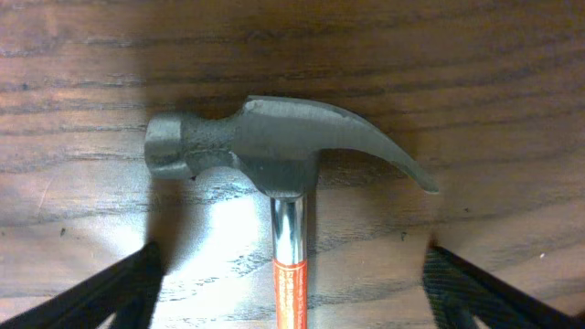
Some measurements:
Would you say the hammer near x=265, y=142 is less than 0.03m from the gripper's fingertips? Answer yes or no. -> No.
